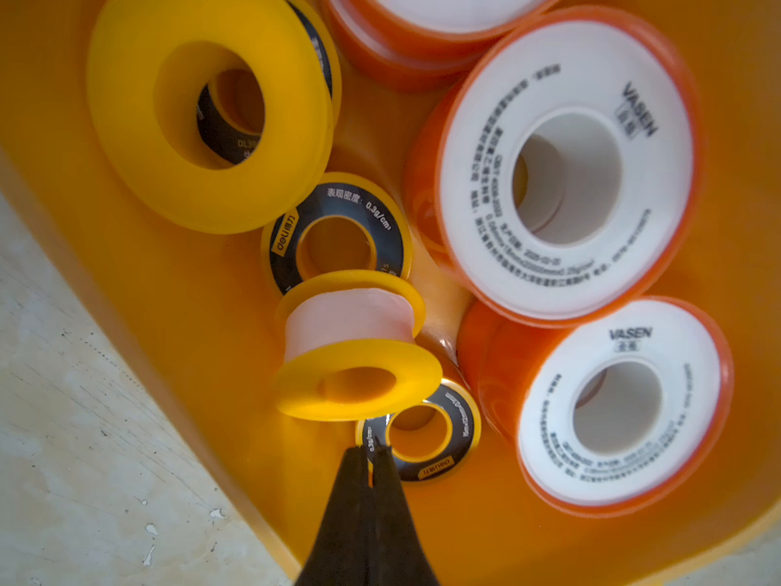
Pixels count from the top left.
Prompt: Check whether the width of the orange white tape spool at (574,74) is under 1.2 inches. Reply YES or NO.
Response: NO

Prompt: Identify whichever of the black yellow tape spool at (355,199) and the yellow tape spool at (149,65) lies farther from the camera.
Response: the black yellow tape spool

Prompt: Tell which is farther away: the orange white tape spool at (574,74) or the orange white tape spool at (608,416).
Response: the orange white tape spool at (608,416)

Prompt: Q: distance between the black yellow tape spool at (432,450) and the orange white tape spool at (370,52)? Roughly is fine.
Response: roughly 5 inches

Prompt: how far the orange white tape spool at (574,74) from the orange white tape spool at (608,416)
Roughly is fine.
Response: roughly 4 inches

